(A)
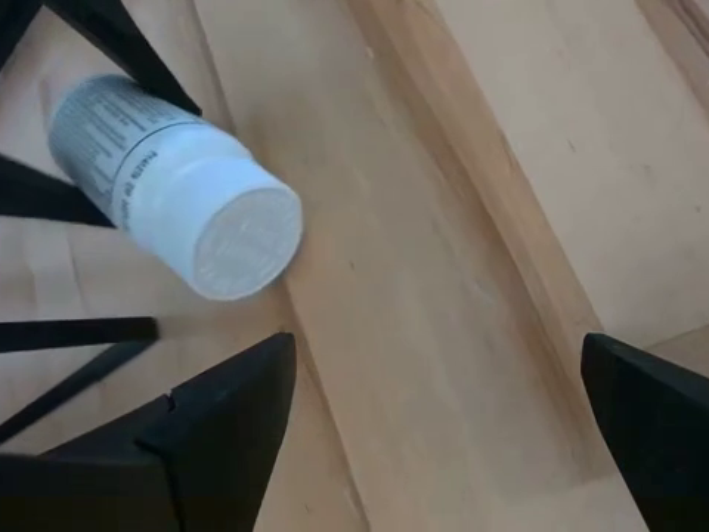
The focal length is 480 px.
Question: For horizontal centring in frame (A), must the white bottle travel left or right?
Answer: right

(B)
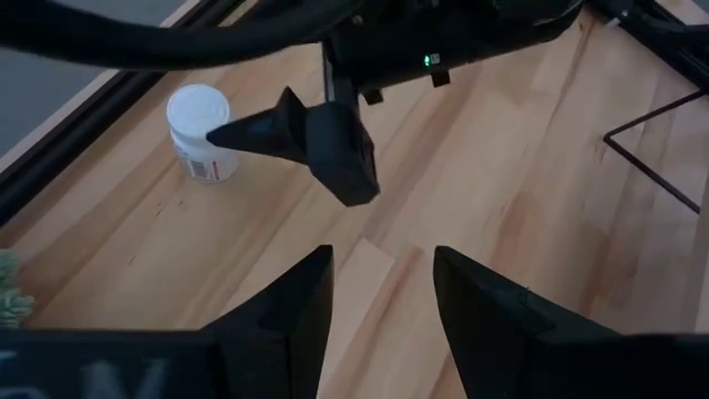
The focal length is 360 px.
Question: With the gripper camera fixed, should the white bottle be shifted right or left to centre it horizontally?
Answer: right

